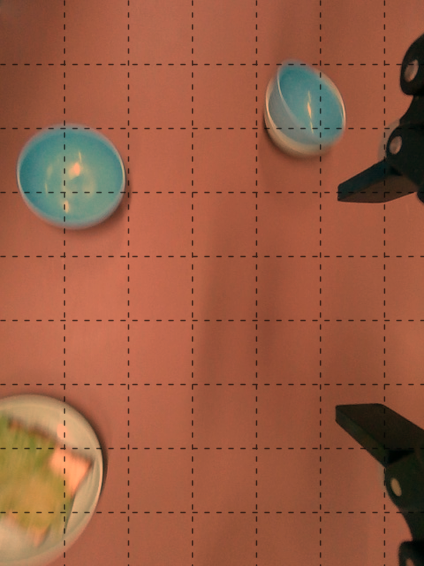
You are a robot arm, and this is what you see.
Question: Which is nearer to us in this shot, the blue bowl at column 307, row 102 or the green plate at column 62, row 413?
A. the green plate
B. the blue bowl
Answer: A

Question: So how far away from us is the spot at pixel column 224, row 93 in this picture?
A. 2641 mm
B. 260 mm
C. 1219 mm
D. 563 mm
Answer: D

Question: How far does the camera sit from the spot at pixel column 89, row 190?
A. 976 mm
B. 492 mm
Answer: B

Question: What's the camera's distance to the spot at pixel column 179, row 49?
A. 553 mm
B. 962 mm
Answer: A

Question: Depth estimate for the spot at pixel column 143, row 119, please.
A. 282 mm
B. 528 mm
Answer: B

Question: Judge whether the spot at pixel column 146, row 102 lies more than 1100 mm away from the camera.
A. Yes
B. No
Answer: B

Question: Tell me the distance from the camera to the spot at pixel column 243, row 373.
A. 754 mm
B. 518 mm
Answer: B

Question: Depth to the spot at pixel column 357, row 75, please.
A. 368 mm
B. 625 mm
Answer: B

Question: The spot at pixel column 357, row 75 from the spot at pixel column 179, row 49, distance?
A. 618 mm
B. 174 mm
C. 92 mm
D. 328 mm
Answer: D

